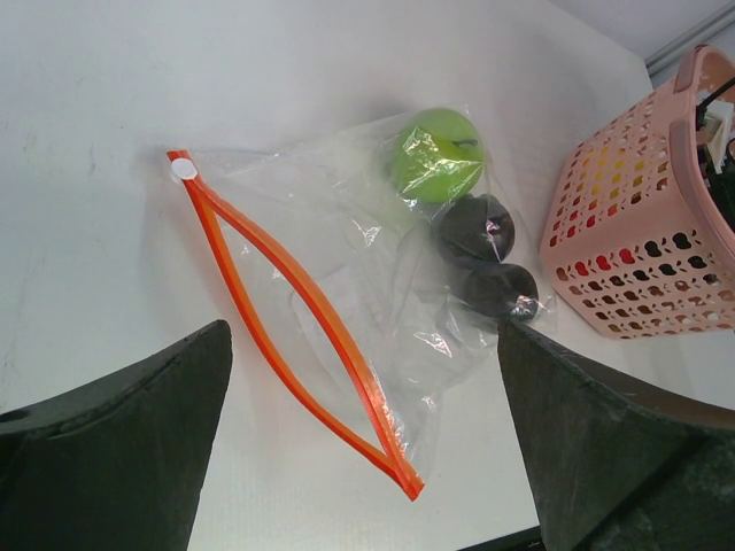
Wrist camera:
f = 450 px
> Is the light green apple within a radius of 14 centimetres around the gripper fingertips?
No.
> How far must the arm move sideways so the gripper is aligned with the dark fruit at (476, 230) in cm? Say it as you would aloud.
Right: nine centimetres.
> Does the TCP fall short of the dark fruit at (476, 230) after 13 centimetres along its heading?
Yes.
